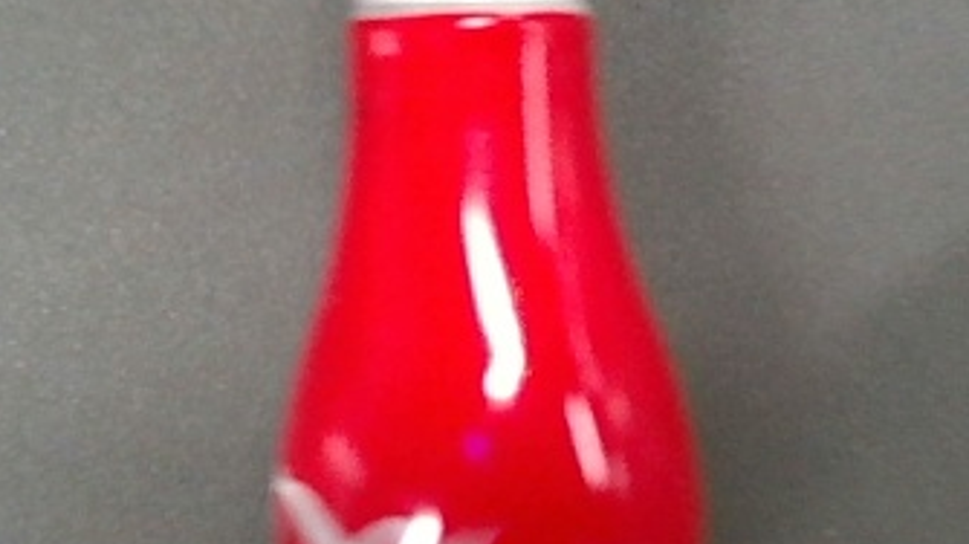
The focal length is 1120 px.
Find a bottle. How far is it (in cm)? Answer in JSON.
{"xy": [487, 493], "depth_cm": 12.0}
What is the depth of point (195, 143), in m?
0.154
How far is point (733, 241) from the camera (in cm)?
15.7
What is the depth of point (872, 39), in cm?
15.2
